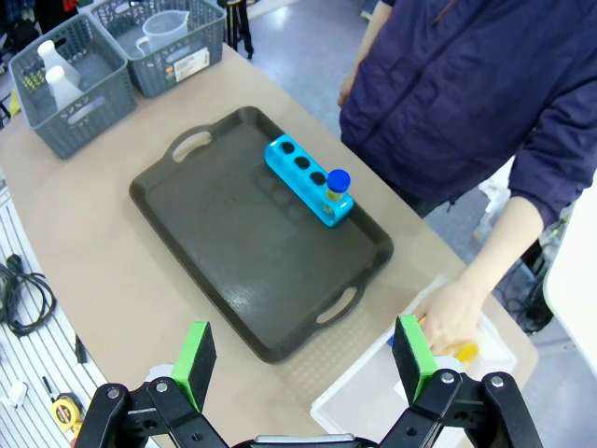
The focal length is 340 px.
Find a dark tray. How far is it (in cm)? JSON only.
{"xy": [264, 259], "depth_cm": 54.1}
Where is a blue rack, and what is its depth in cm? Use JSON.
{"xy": [291, 162], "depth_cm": 54.5}
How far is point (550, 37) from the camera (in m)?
0.32
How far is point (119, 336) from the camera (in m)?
0.47
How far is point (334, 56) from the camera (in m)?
2.00
